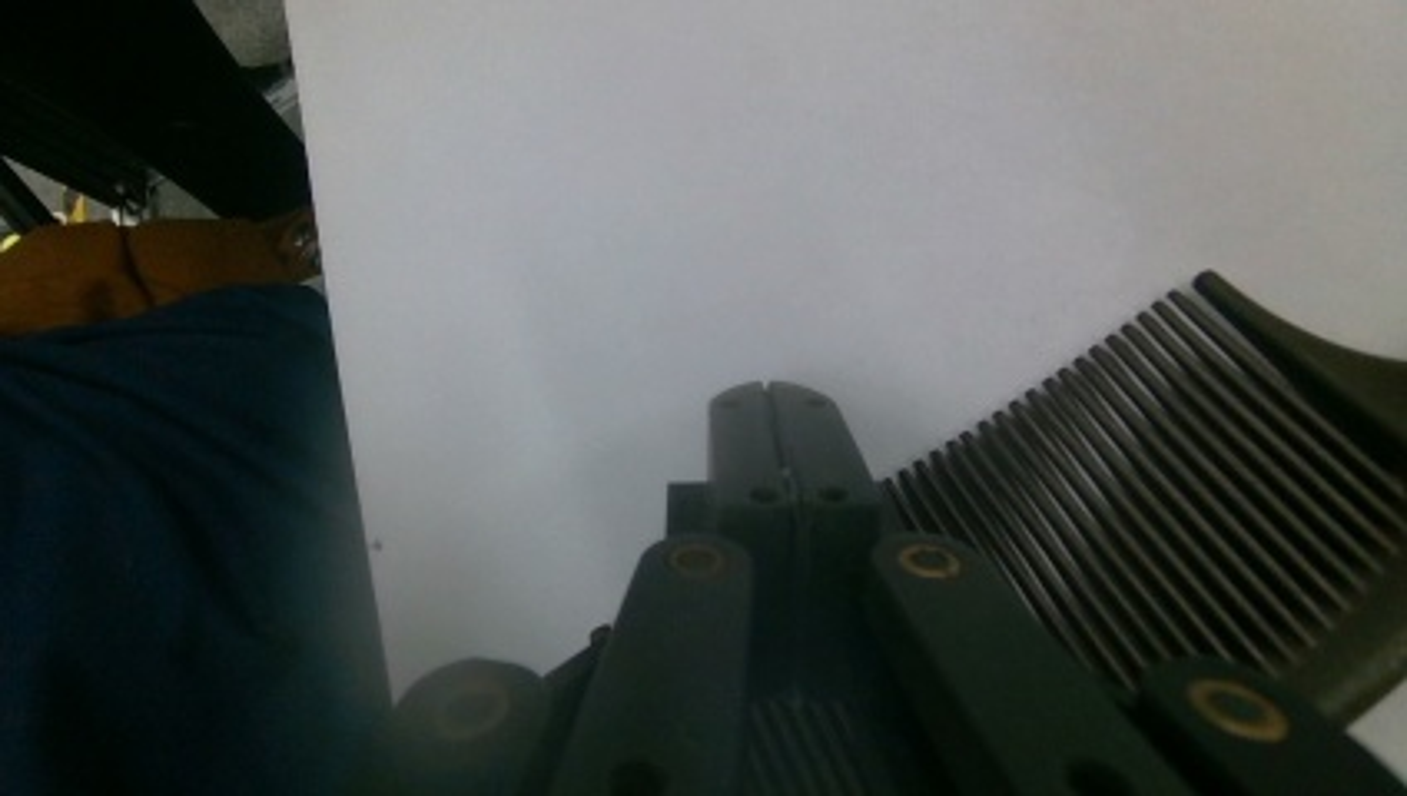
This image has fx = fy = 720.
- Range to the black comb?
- 3.6 inches.
